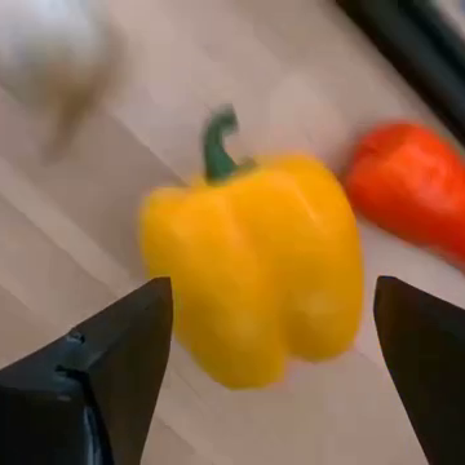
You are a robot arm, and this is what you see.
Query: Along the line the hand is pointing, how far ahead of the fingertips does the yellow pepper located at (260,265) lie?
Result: The yellow pepper located at (260,265) is 0.7 inches ahead.
